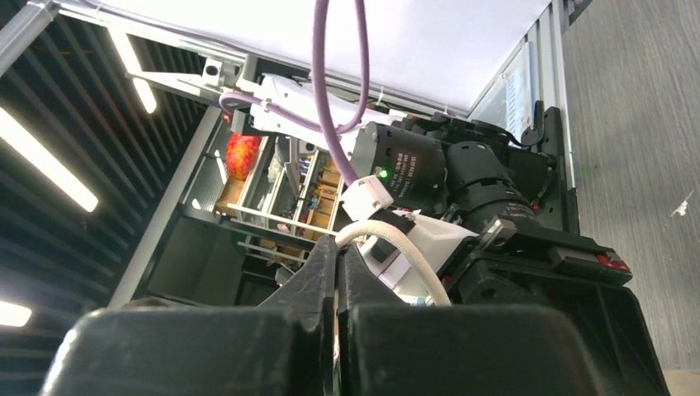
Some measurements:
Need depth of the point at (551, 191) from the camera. About 413 millimeters.
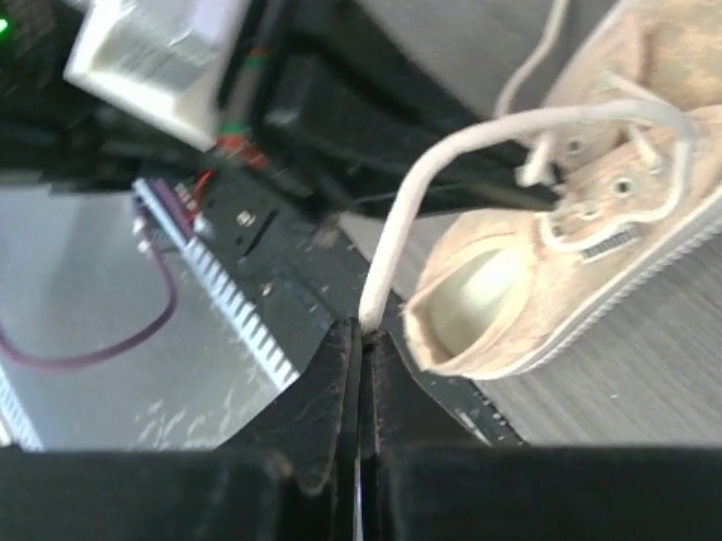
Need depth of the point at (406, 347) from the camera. About 403 millimeters.
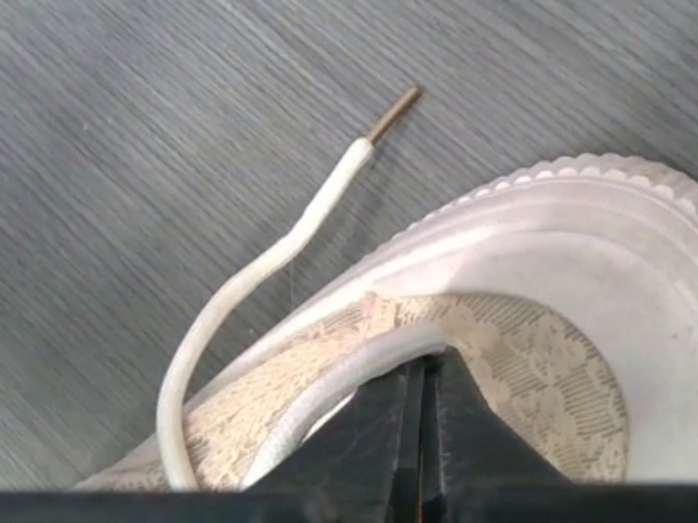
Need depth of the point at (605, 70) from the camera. About 184 millimeters.
